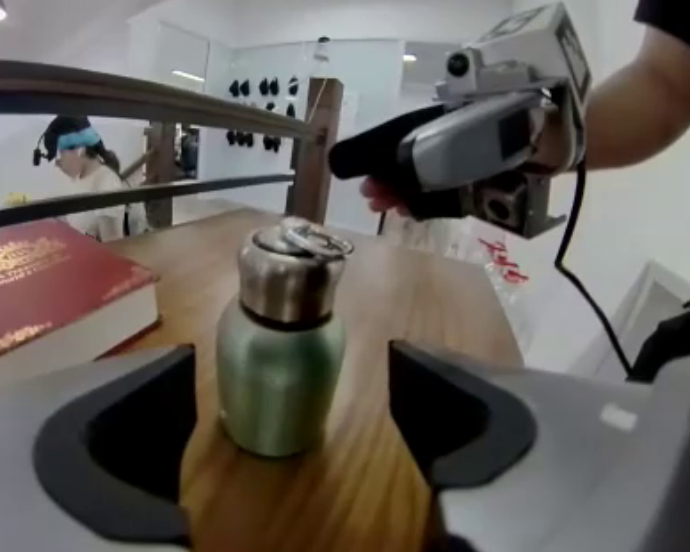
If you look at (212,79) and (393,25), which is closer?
(393,25)

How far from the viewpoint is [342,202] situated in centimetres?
328.9

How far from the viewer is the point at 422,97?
9.232ft

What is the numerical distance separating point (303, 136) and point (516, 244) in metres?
1.379

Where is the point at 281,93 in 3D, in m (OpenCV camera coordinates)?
(-0.765, -2.379, 2.903)

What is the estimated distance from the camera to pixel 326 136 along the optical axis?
3.898ft

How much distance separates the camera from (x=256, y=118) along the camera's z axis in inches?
26.52

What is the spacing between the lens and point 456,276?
47.6cm

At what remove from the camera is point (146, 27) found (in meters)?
1.547

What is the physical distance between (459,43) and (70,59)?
4776 millimetres

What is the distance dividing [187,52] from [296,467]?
4122mm

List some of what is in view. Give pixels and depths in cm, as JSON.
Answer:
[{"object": "cup", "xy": [278, 344], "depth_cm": 11.8}]

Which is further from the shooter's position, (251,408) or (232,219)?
(232,219)

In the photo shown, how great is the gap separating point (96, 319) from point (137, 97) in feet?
1.437

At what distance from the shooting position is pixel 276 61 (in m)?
2.737

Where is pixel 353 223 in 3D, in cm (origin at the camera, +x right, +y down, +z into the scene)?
(11.1, -65.9, 336.9)

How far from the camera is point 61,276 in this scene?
0.161 m

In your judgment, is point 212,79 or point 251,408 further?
point 212,79
